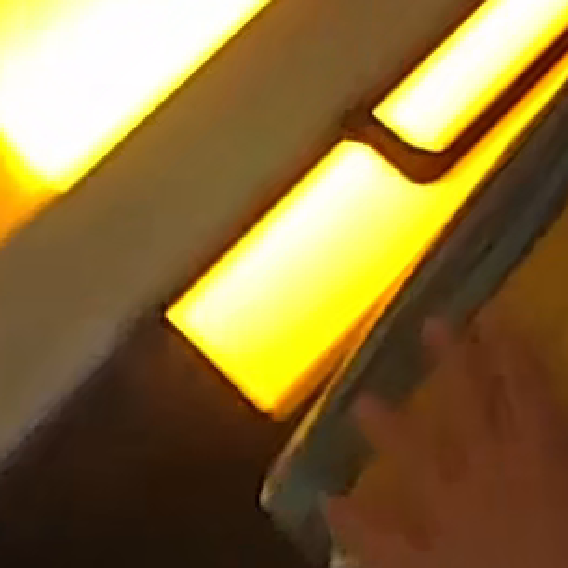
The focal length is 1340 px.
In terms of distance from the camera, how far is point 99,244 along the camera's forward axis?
64.1cm

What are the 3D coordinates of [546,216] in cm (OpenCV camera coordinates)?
(12.0, -3.1, 60.5)

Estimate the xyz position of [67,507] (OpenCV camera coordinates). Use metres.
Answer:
(-0.146, 0.151, 0.935)

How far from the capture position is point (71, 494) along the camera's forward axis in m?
0.936

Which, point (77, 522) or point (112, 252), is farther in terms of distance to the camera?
point (77, 522)

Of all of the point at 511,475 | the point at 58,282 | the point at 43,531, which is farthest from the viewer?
the point at 43,531

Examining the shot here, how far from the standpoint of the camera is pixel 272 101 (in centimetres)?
65.7

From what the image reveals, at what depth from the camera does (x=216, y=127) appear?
2.135 ft

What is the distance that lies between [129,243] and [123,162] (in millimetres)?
38

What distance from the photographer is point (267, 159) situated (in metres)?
0.663

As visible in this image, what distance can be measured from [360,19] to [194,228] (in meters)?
0.133

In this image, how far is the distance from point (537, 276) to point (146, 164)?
19.3cm

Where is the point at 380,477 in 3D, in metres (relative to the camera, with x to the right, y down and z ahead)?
(0.042, 0.083, 0.580)

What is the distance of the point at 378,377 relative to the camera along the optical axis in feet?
1.959

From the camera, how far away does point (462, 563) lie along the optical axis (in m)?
0.557

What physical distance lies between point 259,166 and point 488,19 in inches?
5.47

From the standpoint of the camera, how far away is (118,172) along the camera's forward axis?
0.639m

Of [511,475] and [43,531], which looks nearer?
[511,475]

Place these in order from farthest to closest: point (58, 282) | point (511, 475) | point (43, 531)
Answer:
point (43, 531) > point (58, 282) > point (511, 475)

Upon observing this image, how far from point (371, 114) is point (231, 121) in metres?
0.069

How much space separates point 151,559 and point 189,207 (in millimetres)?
378

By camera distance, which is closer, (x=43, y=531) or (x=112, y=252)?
(x=112, y=252)

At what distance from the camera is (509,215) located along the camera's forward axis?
23.85 inches
